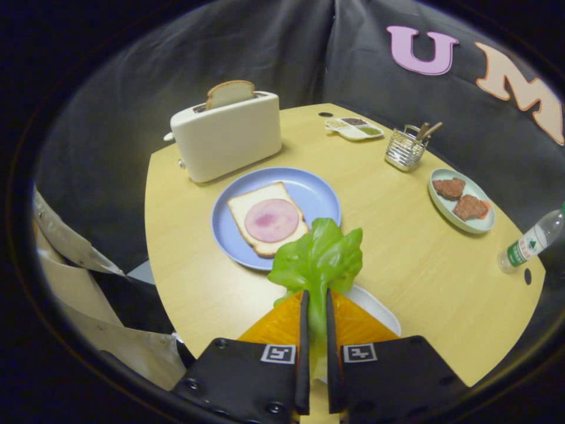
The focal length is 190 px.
Tell me which of the cream toaster near (227,139) and the yellow table near (410,253) is more distant from the lens. the cream toaster
what is distance of the leafy greens near (318,258) to the camera
In centimeters, please. 15.2 centimeters
Looking at this photo, what's the depth of the bread slice near (229,93)? In centimeters, please. 28.2 centimeters
Let me know the depth of the blue plate near (316,191). In centimeters, please. 33.3 centimeters
Looking at this photo, what's the depth of the surface at (374,108)? In centimeters, please. 62.7 centimeters
Which of these two is further from the camera: the surface at (406,117), the surface at (441,209)? the surface at (406,117)
the depth at the surface at (478,267)? In centimeters, please. 20.4 centimeters
